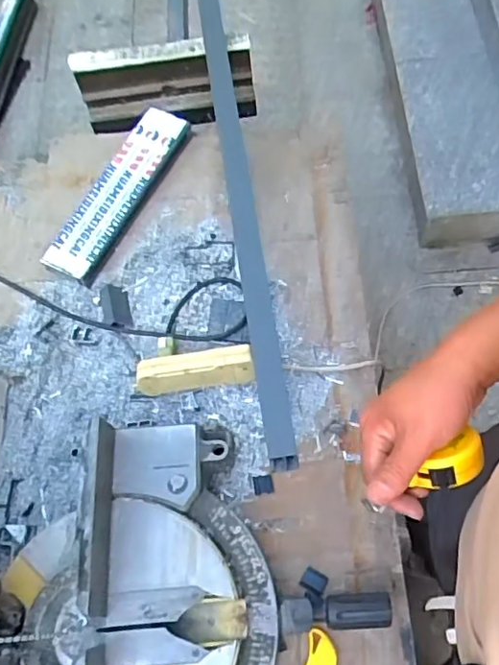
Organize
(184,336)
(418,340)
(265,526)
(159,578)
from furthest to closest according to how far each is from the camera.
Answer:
1. (418,340)
2. (184,336)
3. (265,526)
4. (159,578)

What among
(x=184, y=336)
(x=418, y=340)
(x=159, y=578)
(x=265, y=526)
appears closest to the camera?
(x=159, y=578)

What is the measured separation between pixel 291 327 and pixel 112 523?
0.378m

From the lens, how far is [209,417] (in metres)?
0.832

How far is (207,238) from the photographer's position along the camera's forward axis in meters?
0.970

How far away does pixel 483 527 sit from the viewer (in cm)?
38.9

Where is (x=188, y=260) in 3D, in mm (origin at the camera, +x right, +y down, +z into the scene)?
(-95, -113, 951)

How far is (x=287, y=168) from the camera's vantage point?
1.030 meters

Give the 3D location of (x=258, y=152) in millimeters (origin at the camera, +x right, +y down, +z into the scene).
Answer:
(18, -314, 1051)

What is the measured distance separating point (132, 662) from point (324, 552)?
0.846 ft

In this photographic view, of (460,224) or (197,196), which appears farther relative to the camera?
(460,224)

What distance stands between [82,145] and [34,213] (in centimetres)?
16.4

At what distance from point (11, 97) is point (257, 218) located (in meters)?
1.713

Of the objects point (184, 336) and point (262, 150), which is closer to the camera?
point (184, 336)

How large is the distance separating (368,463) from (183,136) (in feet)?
2.436

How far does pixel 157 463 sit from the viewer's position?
73.7cm

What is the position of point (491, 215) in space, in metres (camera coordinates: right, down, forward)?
(0.706, -0.340, 1.685)

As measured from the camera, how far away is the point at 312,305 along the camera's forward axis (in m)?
0.904

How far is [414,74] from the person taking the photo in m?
2.067

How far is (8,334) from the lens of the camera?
0.926 metres

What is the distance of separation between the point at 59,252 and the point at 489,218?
125.8 cm

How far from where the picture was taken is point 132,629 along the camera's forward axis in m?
0.653
